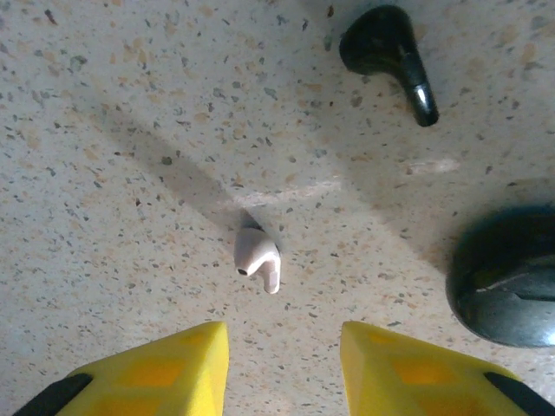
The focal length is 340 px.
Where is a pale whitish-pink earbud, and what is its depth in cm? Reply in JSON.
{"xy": [258, 257], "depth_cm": 11.9}
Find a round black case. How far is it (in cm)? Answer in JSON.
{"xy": [507, 276], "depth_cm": 9.5}
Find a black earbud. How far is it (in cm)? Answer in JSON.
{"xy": [390, 54], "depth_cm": 7.4}
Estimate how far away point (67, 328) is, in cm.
18.2
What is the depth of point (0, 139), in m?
0.12
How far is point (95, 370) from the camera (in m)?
0.07
